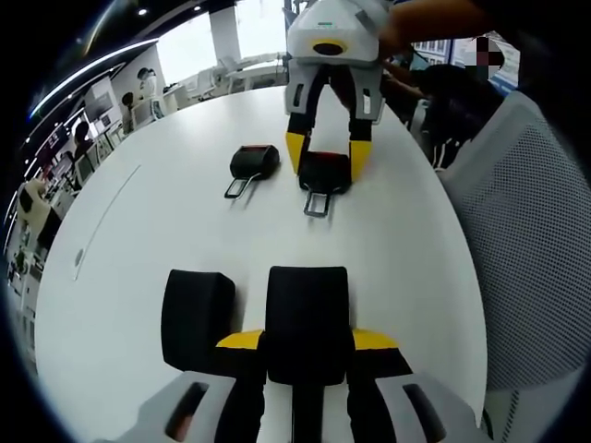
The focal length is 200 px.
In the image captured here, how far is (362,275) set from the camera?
5.94 inches

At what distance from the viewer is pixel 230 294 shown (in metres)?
0.133

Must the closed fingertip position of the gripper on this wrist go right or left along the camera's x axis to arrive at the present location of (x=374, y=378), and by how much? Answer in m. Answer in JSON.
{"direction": "right", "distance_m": 0.022}

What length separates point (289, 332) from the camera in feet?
0.333

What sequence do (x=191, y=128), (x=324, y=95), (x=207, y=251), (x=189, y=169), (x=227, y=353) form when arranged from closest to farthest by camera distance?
1. (x=227, y=353)
2. (x=207, y=251)
3. (x=189, y=169)
4. (x=191, y=128)
5. (x=324, y=95)

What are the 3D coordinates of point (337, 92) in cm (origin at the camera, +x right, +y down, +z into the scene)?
(3.8, -17.0, 18.4)

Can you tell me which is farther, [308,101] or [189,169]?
[189,169]

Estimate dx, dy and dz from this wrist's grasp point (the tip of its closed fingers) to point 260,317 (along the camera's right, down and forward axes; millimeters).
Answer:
(-36, 2, 20)

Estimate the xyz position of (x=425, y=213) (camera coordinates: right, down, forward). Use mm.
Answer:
(130, -25, 183)

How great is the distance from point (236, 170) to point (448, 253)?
0.807 feet

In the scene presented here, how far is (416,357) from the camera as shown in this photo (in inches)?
4.30

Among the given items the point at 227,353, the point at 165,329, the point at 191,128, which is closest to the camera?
the point at 227,353

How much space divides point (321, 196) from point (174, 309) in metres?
0.170

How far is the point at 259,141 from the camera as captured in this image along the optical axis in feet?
0.917

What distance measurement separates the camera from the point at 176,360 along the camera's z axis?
96 mm

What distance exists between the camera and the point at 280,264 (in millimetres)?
159

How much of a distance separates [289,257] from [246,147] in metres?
0.155

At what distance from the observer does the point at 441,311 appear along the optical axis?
126mm

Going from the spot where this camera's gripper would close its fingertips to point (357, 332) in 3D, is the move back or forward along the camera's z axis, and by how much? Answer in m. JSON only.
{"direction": "back", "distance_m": 0.019}

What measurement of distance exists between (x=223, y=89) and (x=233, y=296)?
3836 millimetres

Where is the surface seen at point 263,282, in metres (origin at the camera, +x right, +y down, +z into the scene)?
(-0.033, 0.037, 0.151)

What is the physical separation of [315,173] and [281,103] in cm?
34.4

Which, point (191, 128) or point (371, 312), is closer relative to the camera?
point (371, 312)

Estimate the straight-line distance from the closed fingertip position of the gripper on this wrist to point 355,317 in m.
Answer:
0.037

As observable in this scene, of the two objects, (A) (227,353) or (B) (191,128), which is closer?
(A) (227,353)

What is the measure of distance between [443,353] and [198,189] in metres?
0.315

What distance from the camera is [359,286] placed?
5.74 inches
